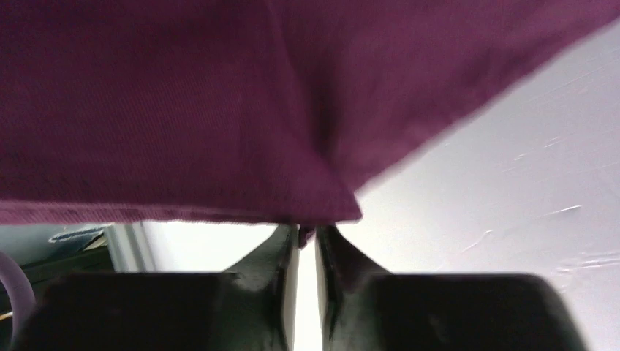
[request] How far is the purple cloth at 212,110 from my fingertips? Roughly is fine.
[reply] About 7 centimetres
